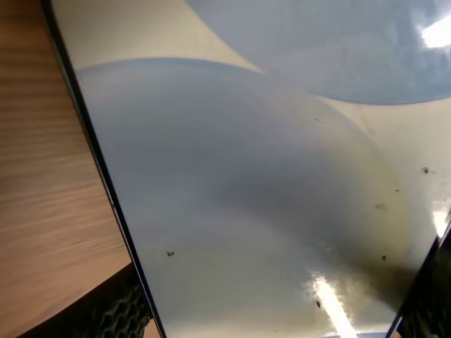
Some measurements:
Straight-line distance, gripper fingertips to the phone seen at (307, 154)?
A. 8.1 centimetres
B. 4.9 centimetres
B. 4.9 centimetres
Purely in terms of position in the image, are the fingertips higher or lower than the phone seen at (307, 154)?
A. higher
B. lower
B. lower
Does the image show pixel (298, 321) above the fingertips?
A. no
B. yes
A. no
